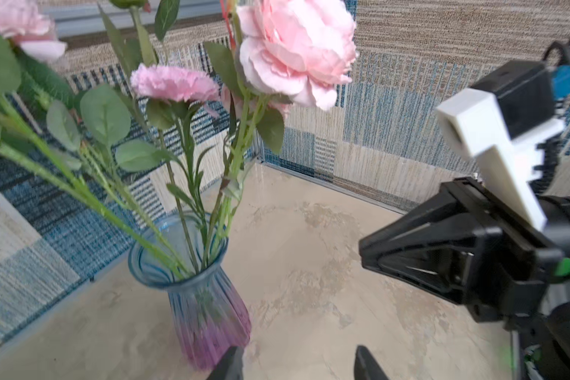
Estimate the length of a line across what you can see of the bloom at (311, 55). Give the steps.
Physical span ≈ 6.9 cm
Endpoints: (239, 55), (356, 55)
Apparent span = 356 − 239 = 117 px
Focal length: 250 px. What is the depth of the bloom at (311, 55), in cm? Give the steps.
Depth = focal length × physical span ÷ apparent span = 250 × 6.9 ÷ 117 = 14.7 cm
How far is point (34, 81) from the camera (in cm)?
19.7
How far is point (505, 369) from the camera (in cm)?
38.5
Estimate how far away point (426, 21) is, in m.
0.462
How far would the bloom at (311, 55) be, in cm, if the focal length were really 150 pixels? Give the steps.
Depth = focal length × physical span ÷ apparent span = 150 × 6.9 ÷ 117 = 8.8 cm
